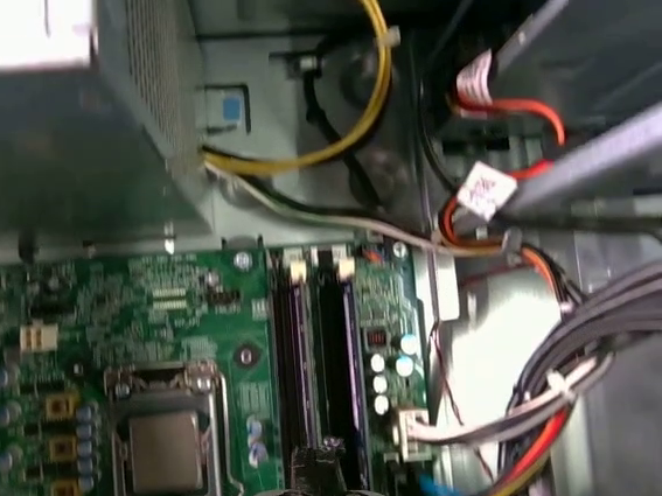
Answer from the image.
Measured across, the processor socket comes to 30mm.
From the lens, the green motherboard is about 207mm away.
